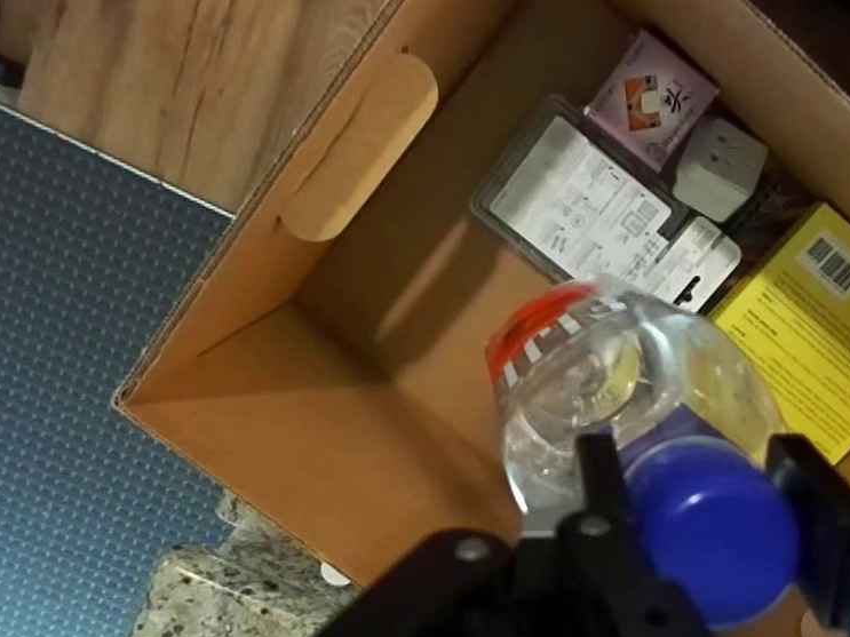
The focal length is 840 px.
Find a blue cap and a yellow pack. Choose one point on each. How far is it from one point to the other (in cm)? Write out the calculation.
Blue cap: pixel (709, 507), depth ~ 14.8 cm
Yellow pack: pixel (836, 324), depth ~ 58.0 cm
Offset across the image ~ 18.7 cm
Depth offset = 58.0 - 14.8 = 43.2 cm
Distance = sqrt(offset across the image**2 + depth offset**2) = sqrt(18.7**2 + 43.2**2) = 47.1 cm
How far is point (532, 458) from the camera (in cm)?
21.1
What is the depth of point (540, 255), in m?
0.594
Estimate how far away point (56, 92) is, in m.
1.407
